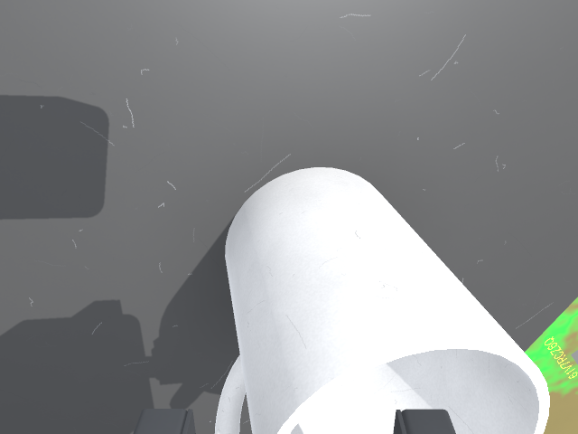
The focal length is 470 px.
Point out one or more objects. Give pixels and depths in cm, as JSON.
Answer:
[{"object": "mug", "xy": [356, 314], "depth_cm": 11.4}]

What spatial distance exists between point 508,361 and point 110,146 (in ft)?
0.498

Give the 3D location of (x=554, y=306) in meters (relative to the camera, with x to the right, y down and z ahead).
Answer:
(0.152, 0.051, 0.266)

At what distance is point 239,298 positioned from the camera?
0.161 metres

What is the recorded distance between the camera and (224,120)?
179 mm

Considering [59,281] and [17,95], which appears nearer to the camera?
[17,95]

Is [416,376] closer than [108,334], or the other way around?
[416,376]

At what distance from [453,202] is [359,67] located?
81 mm

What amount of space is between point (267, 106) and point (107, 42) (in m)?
0.060

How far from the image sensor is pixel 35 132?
167 millimetres

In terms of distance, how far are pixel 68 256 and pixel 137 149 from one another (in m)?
0.055

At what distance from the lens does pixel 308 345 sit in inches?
4.50

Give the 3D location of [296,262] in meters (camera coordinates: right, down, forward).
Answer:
(0.002, 0.014, 0.142)

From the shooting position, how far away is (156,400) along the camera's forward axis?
0.237 meters

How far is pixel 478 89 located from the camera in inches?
7.66

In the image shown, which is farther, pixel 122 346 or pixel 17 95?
pixel 122 346

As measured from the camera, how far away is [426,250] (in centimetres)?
14.9

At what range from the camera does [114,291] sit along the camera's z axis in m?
0.203
